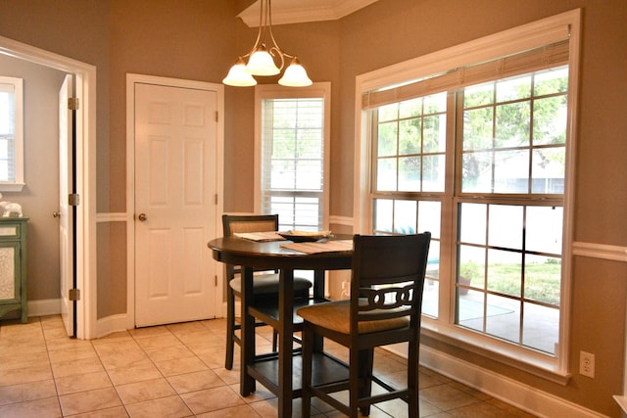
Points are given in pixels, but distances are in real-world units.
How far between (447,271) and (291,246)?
120 centimetres

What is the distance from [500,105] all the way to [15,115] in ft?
13.2

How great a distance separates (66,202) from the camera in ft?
13.0

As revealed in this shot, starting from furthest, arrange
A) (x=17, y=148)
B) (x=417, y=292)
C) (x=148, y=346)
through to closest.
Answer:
(x=17, y=148)
(x=148, y=346)
(x=417, y=292)

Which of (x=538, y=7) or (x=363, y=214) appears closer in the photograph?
(x=538, y=7)

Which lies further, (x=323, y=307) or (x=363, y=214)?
(x=363, y=214)

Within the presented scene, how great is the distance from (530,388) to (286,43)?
3288 mm

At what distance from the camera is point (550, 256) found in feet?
8.55

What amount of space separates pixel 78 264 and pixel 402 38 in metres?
2.97

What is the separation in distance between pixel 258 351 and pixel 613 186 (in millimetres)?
2464

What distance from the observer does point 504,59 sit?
2727 millimetres

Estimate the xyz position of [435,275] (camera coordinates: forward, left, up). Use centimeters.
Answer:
(334, -83, -45)

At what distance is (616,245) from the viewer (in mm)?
2240

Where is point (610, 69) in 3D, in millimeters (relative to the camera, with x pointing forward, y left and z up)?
(2256, -1362, 637)

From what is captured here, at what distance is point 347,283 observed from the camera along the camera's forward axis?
419cm

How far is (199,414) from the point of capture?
8.41ft

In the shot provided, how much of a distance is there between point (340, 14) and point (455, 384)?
2975mm

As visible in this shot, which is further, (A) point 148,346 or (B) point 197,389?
(A) point 148,346

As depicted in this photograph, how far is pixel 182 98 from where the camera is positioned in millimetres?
4227

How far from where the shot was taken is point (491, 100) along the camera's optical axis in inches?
116

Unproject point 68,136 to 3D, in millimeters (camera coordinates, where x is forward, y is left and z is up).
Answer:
(3828, 1908, 564)

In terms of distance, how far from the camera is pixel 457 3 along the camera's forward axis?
3047 millimetres

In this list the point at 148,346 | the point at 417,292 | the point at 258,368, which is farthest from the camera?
the point at 148,346
